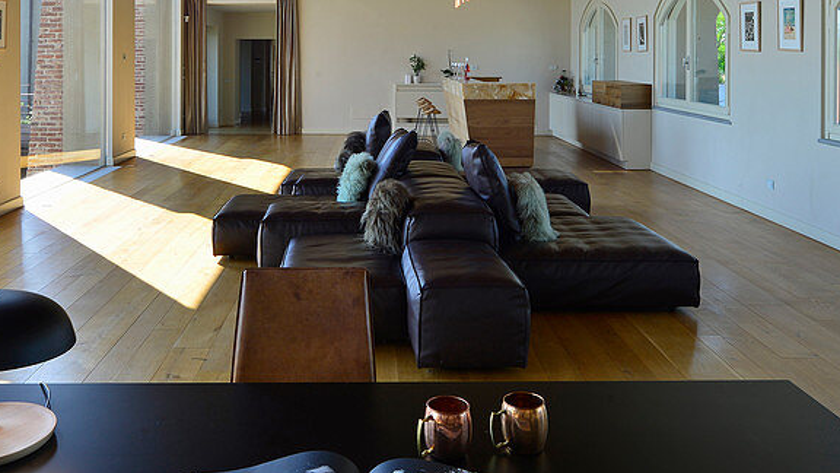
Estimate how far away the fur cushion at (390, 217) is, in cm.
446.9
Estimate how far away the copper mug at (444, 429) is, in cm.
131.7
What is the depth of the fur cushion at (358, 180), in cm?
539.1
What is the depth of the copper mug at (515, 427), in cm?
134.7
